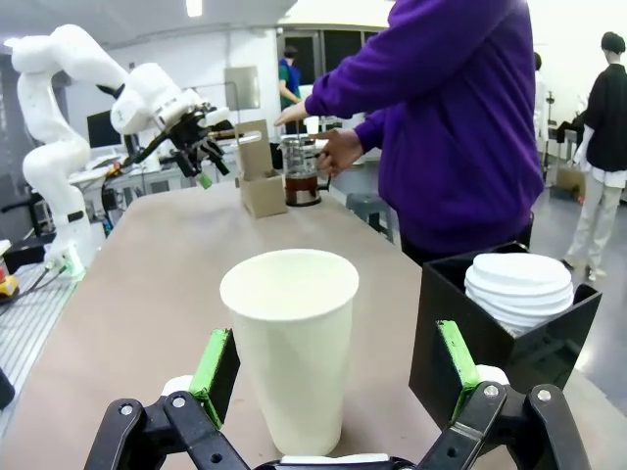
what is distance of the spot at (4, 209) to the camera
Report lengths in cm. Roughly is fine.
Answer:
Approximately 223 centimetres.
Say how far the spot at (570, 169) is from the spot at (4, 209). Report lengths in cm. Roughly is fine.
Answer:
That's roughly 617 centimetres.
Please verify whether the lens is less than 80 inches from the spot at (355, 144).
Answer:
yes
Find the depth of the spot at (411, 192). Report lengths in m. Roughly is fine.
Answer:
Depth: 0.65 metres.
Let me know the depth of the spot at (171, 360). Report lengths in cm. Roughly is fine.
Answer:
39 centimetres.
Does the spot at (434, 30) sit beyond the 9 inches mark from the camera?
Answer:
yes
